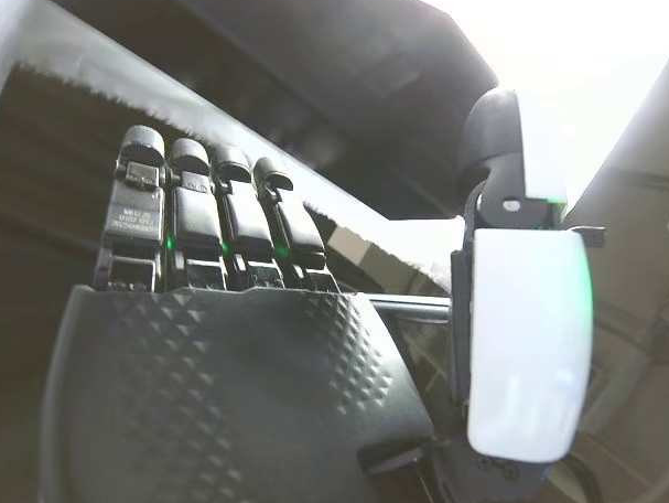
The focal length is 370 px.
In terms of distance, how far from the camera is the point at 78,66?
1.150 feet

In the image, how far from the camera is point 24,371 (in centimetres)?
42.0

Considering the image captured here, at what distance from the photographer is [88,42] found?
1.125 feet

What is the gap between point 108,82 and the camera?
36.8 cm

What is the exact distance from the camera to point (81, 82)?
14.14 inches

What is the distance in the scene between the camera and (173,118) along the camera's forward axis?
40.6 cm

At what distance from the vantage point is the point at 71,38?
13.16 inches
